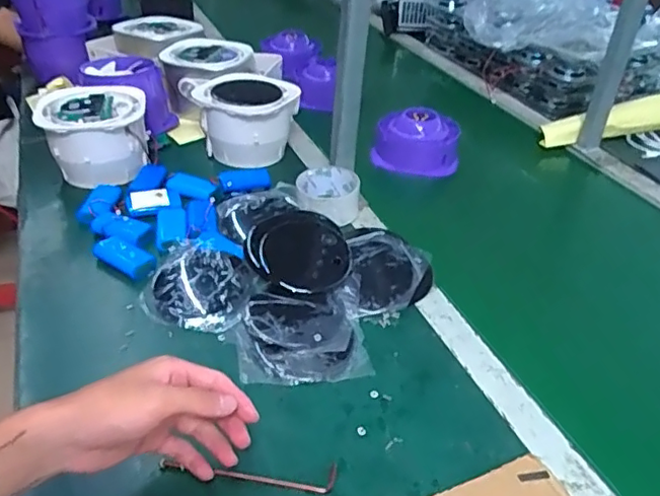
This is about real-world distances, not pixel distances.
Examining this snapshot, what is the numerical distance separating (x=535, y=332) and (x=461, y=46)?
28.49 inches

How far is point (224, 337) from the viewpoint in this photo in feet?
1.913

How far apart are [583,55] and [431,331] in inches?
28.91

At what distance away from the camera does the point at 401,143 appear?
908mm

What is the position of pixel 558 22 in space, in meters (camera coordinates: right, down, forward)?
(0.440, -0.434, 1.117)

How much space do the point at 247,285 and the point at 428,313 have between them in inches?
7.77

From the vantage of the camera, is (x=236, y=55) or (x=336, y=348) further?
(x=236, y=55)

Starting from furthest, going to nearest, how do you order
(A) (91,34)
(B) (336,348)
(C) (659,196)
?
(A) (91,34)
(C) (659,196)
(B) (336,348)

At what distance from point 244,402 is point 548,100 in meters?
0.946

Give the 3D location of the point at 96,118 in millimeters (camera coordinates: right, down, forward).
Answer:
(-308, -171, 769)

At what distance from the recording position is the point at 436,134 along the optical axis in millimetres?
910

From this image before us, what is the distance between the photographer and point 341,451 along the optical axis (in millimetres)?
489

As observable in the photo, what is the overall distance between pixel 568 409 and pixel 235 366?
24.16 inches

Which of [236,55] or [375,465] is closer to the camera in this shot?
[375,465]

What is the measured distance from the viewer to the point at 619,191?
947mm

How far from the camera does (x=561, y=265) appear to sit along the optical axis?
958 millimetres

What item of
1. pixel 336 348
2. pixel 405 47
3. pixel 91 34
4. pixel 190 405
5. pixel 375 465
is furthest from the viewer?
pixel 405 47

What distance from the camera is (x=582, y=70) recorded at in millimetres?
1061

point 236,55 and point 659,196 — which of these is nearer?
point 659,196

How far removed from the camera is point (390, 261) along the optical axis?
65.9 centimetres

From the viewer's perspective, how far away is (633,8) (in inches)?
33.17

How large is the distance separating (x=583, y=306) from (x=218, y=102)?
654 mm

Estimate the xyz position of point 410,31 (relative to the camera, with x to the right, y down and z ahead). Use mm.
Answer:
(203, -549, 1474)
